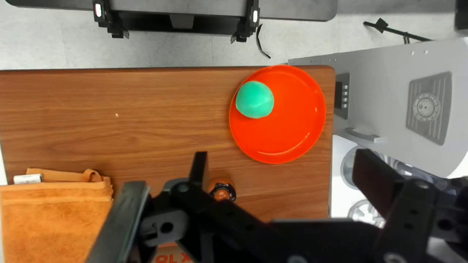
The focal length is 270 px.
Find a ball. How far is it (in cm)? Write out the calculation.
Location: (254, 99)
Endpoints: (235, 99), (273, 99)
Span in pixels = 273 - 235 = 38 px
True span ≈ 6.5 cm
Distance = focal length × true span / span in pixels = 270 × 6.5 / 38 = 46.2 cm
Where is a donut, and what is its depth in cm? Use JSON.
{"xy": [222, 189], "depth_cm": 51.0}
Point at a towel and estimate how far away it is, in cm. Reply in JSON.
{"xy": [55, 219], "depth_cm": 46.3}
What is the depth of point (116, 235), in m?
0.086
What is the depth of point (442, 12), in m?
1.335
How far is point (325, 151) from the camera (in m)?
0.556
